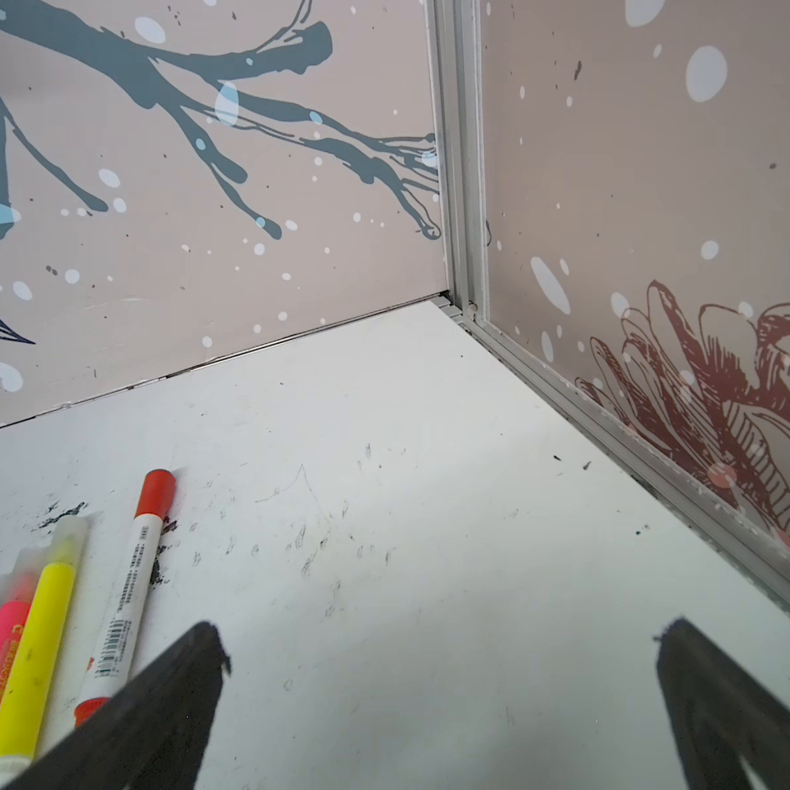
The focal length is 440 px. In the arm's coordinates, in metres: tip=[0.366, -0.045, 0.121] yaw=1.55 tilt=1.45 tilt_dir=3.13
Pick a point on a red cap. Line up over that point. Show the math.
Red cap: at (158, 488)
Going straight down, the gripper lands: below the image
Gap right in the image ≈ -0.189 m
Gap up in the image ≈ 0.157 m
Image right, in the arm's axes = (cos(yaw), sin(yaw)) = (cos(1.55), sin(1.55)) = (0.021, 1.000)
Image up, in the arm's axes = (-sin(yaw), cos(yaw)) = (-1.000, 0.021)
Move = gap right * image right + gap up * image up = -0.189 * (0.021, 1.000) + 0.157 * (-1.000, 0.021) = (-0.161, -0.186) m
Goal = tip + move = (0.366, -0.045) + (-0.161, -0.186) = (0.205, -0.231) m
Distance to move = sqrt((-0.161)^2 + (-0.186)^2) = 0.246 m
Lined up before the move (within 0.02 m)? 0.246 >= 0.02, so no
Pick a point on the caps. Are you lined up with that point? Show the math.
Caps: at (66, 537)
Going straight down, the gripper lands: below the image
Gap right in the image ≈ -0.231 m
Gap up in the image ≈ 0.126 m
Image right, in the arm's axes = (cos(yaw), sin(yaw)) = (cos(1.55), sin(1.55)) = (0.021, 1.000)
Image up, in the arm's axes = (-sin(yaw), cos(yaw)) = (-1.000, 0.021)
Move = gap right * image right + gap up * image up = -0.231 * (0.021, 1.000) + 0.126 * (-1.000, 0.021) = (-0.131, -0.228) m
Goal = tip + move = (0.366, -0.045) + (-0.131, -0.228) = (0.235, -0.273) m
Distance to move = sqrt((-0.131)^2 + (-0.228)^2) = 0.263 m
Lined up (within 0.02 m)? 0.263 >= 0.02, so no
